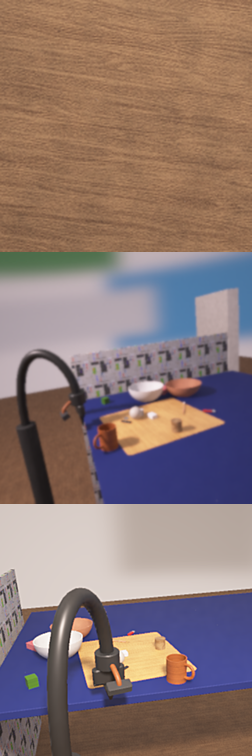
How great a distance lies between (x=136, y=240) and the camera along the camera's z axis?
1024 millimetres

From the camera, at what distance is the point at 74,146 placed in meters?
0.99

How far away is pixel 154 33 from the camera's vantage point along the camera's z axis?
2.998 feet

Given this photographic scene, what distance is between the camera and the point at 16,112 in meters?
1.00

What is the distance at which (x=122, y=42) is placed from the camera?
92.8 cm
